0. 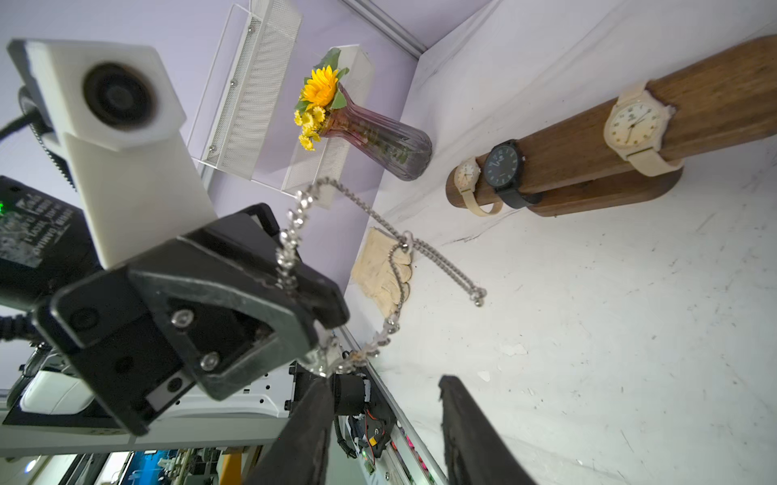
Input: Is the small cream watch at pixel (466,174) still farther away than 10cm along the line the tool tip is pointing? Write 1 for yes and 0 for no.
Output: 1
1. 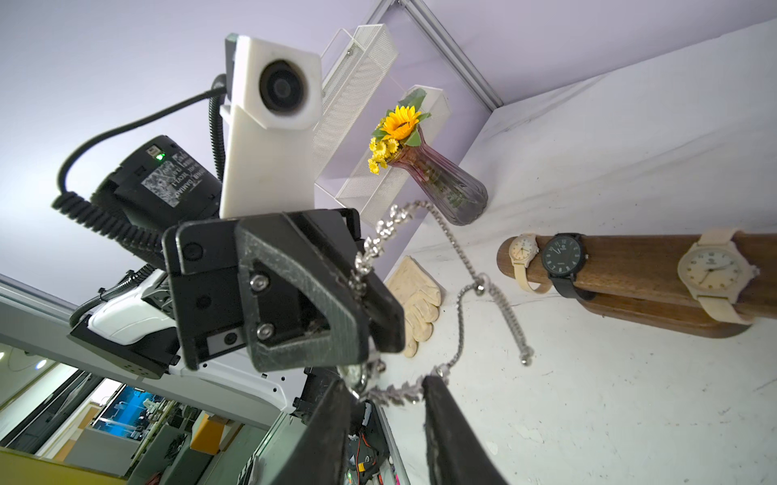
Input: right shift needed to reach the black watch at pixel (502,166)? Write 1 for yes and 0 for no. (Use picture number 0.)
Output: 1
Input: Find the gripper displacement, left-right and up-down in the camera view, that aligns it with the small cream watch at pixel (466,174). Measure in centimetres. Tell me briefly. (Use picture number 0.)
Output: About 9.0cm to the right and 0.9cm up.
